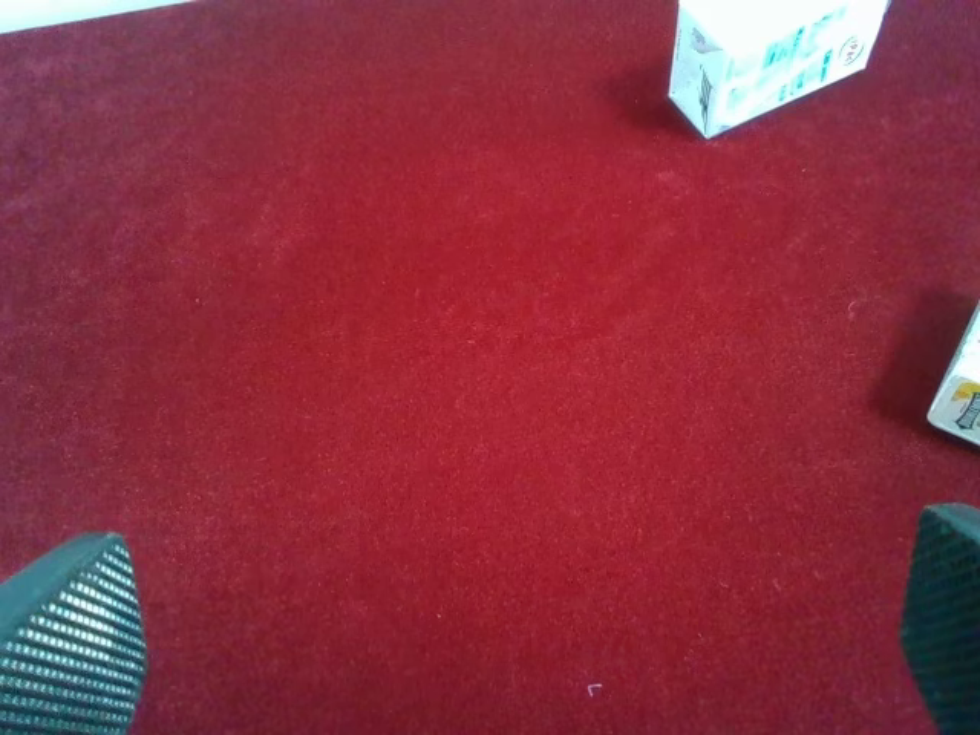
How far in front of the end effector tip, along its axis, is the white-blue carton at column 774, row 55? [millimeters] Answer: ~409 mm.
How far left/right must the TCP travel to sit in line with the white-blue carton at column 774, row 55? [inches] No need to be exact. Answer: Right by 6 in.
